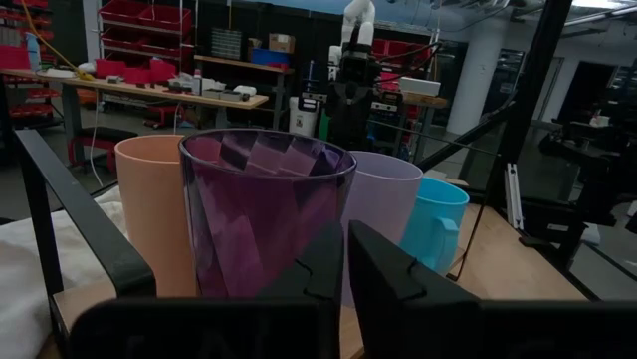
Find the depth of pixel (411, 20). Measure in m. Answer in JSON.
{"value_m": 4.78}
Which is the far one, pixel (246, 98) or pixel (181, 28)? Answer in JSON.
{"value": "pixel (181, 28)"}
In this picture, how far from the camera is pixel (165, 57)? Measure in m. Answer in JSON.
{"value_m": 4.57}
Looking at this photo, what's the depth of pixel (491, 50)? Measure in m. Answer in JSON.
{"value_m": 4.78}
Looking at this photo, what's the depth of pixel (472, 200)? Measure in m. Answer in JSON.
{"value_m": 0.76}
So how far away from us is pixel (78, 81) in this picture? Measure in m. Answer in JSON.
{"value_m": 2.15}
